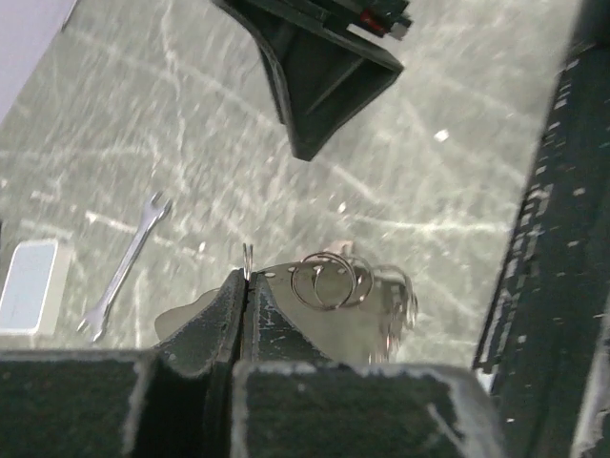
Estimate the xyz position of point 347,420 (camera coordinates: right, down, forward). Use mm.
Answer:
(3, 14, 31)

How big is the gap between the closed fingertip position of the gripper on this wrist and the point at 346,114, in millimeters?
126

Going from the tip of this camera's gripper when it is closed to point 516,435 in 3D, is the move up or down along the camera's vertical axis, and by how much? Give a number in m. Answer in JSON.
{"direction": "down", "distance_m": 0.116}

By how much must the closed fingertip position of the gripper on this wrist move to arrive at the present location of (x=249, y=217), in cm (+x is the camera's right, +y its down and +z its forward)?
(-3.5, -3.0, 25.0)

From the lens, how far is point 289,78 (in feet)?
0.679

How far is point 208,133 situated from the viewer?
45.4 cm

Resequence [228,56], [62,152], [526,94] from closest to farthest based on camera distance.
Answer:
[526,94], [228,56], [62,152]

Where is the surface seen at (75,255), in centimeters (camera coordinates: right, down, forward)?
(-26.3, 3.0, 44.9)

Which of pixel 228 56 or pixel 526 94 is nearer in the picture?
pixel 526 94

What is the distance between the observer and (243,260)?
1.256 ft

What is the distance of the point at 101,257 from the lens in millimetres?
437

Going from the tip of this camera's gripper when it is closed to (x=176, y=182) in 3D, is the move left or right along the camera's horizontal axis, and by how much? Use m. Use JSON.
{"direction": "left", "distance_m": 0.122}

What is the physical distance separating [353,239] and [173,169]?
0.222 m

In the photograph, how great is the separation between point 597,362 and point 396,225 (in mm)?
159

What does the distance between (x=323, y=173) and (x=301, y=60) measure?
193 mm

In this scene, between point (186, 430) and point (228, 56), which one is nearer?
point (186, 430)

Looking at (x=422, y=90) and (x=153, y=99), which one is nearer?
(x=422, y=90)

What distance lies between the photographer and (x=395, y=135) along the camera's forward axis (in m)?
0.383

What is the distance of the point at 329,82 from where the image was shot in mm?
213

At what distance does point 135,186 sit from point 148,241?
0.077m

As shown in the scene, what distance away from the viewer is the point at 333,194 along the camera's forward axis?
0.380 metres

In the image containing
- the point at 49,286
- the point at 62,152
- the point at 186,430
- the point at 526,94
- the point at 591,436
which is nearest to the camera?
the point at 186,430

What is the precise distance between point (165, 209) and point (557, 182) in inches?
14.05

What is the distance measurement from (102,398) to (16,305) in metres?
0.496

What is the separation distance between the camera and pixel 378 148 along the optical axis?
383 millimetres

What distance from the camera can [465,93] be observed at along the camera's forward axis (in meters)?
0.377

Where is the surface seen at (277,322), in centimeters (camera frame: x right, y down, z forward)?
(-0.6, 2.2, 9.5)
